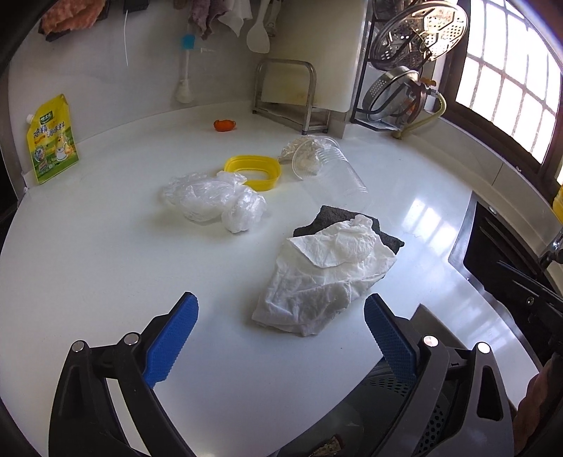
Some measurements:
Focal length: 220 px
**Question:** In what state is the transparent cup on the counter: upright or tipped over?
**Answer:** The transparent cup is tipped over on its side.

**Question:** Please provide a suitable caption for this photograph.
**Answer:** A robotic gripper faces a white kitchen counter scattered with crumpled and discarded items.

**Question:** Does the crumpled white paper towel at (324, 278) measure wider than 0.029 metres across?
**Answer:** Yes.

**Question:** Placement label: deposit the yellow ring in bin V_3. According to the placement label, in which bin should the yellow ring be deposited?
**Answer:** Bin V_3

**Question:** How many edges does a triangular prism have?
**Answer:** Nine edges

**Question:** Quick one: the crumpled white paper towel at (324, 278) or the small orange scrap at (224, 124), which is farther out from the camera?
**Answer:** The small orange scrap.

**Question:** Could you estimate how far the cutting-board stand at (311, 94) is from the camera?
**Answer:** About 0.372 metres.

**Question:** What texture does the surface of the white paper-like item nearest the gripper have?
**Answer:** Its surface is crumpled and covered in wrinkles.

